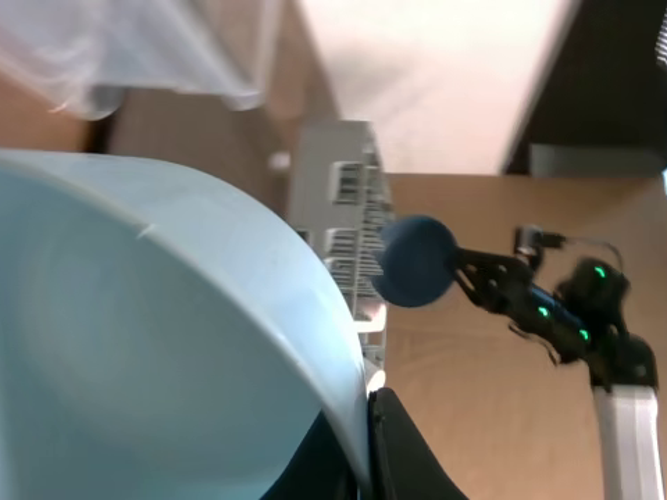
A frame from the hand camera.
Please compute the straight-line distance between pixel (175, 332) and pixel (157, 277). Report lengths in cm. roughly 1.6 centimeters
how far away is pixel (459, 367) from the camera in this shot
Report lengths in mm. I'd say 1069 millimeters.
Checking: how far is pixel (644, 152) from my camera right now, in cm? 105.2 centimeters, roughly.
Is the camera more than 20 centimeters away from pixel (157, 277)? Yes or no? No
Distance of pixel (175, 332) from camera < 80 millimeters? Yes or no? No
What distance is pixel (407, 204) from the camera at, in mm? 1183 millimeters.
